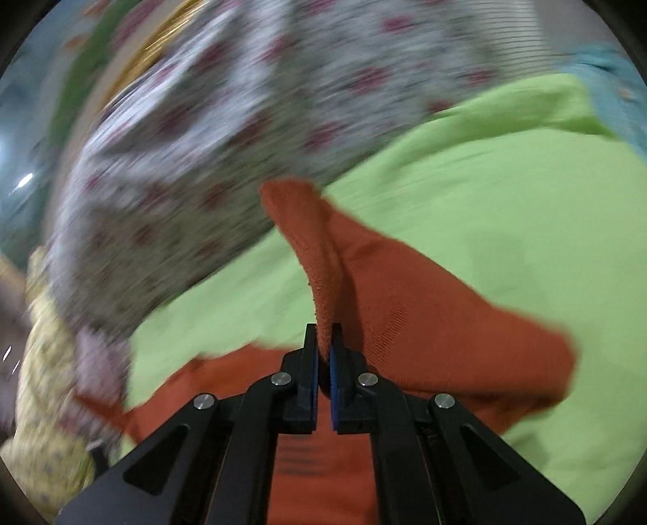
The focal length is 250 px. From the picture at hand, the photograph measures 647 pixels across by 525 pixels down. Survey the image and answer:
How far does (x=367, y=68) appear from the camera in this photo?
0.30 m

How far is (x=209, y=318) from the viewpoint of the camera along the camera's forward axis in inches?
16.22

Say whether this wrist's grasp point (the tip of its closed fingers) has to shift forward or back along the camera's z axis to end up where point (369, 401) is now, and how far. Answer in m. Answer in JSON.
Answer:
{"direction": "back", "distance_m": 0.057}

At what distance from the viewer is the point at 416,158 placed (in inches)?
12.88

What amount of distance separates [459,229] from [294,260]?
23.1 centimetres

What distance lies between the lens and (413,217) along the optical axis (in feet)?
0.95

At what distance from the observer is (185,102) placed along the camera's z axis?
0.949ft

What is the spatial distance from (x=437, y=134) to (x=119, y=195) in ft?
1.72

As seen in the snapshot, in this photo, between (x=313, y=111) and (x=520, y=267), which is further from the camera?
(x=313, y=111)

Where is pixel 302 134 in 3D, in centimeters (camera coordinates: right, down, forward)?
(-3.3, -20.3, 34.8)

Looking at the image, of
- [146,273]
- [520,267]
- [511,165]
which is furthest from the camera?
[146,273]

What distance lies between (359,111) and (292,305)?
1.032 ft

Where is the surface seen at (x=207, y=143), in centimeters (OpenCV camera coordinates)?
(-17.2, -18.2, 31.1)

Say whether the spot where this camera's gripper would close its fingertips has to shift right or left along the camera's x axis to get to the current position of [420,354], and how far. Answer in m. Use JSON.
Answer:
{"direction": "right", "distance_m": 0.057}

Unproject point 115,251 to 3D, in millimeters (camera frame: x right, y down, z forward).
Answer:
(-425, -30, 380)

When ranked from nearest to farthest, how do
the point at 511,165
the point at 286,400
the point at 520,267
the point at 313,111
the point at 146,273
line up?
the point at 286,400
the point at 520,267
the point at 511,165
the point at 313,111
the point at 146,273

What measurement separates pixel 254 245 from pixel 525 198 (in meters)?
0.41

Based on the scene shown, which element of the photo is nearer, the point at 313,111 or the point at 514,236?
the point at 514,236

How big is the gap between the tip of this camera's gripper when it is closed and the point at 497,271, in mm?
185

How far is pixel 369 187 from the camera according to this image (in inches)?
13.46

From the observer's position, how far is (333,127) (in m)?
0.35

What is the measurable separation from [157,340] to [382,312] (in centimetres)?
56.3

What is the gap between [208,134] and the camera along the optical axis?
0.31m

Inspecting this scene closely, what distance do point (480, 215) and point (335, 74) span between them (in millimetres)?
295

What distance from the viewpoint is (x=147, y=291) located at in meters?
0.48

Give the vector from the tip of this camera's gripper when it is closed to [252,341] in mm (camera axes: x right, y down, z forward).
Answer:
(-105, 75, 219)

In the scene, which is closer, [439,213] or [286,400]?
[286,400]
